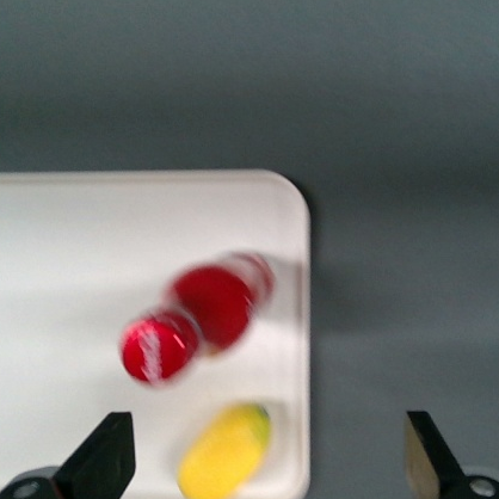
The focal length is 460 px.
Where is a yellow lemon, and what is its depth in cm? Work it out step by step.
Location: (222, 453)
Edges: (201, 433), (251, 477)
Apparent size = sqrt((251 - 201)^2 + (477 - 433)^2) = 67 px
True size ≈ 4.7 cm
Depth = focal length * true size / apparent size = 460 * 4.7 / 67 = 32.3 cm
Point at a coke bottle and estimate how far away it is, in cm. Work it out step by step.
Location: (210, 309)
Edges: (176, 276), (215, 354)
Apparent size = sqrt((215 - 176)^2 + (354 - 276)^2) = 87 px
True size ≈ 4.7 cm
Depth = focal length * true size / apparent size = 460 * 4.7 / 87 = 24.9 cm
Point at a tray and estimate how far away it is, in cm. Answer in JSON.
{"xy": [25, 275], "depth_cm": 36.2}
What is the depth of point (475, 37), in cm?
33.6
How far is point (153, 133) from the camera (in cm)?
35.0
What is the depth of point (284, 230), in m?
0.350
